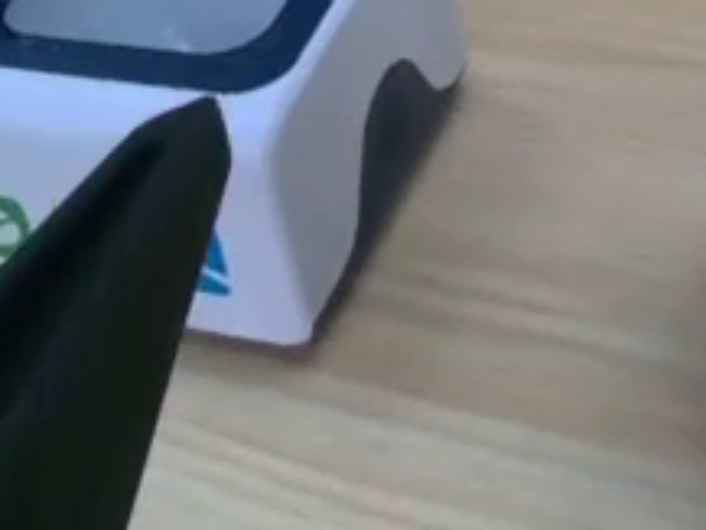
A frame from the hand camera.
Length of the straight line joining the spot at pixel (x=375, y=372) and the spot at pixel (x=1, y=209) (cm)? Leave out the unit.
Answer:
8.6
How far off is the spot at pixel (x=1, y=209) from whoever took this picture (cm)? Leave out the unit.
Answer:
24.3
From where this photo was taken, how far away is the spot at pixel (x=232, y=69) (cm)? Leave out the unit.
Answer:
21.6
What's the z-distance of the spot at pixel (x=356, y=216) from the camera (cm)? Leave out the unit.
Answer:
24.1
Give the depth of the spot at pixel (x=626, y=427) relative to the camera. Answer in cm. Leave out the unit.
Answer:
21.2
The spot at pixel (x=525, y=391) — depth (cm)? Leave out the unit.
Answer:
22.3
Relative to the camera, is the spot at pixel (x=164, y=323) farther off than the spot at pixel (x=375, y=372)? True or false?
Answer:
False.
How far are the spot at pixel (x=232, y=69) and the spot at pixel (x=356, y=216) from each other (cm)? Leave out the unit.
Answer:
4.5
